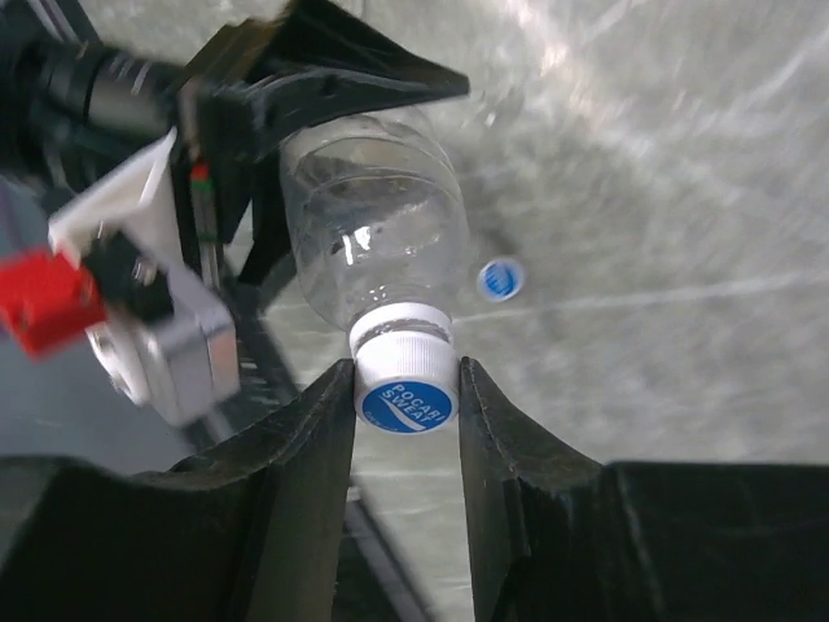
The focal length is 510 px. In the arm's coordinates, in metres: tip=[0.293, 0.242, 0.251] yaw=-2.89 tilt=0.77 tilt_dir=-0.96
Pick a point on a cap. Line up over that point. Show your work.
Cap: at (407, 363)
Spot straight below the gripper: (405, 371)
Error right in the picture ≈ 0.007 m
Error up in the picture ≈ 0.007 m
Picture right, in the arm's axes = (cos(yaw), sin(yaw)) = (cos(-2.89), sin(-2.89)) = (-0.969, -0.249)
Picture up, in the arm's axes = (-sin(yaw), cos(yaw)) = (0.249, -0.969)
Move = error right × picture right + error up × picture up = 0.007 × (-0.969, -0.249) + 0.007 × (0.249, -0.969) = (-0.005, -0.009) m
Target = tip + move = (0.293, 0.242) + (-0.005, -0.009) = (0.288, 0.233) m
Length of the move = √((-0.005)² + (-0.009)²) = 0.010 m
Lined up before moving (within 0.02 m)? 0.010 < 0.02, so yes
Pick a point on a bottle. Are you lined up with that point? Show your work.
Bottle: at (378, 227)
Spot straight below the gripper: (405, 371)
Error right in the picture ≈ -0.014 m
Error up in the picture ≈ 0.041 m
Picture right, in the arm's axes = (cos(yaw), sin(yaw)) = (cos(-2.89), sin(-2.89)) = (-0.969, -0.249)
Picture up, in the arm's axes = (-sin(yaw), cos(yaw)) = (0.249, -0.969)
Move = error right × picture right + error up × picture up = -0.014 × (-0.969, -0.249) + 0.041 × (0.249, -0.969) = (0.024, -0.036) m
Target = tip + move = (0.293, 0.242) + (0.024, -0.036) = (0.317, 0.206) m
Length of the move = √(0.024² + (-0.036)²) = 0.043 m
Lined up (within 0.02 m)? 0.043 ≥ 0.02, so no
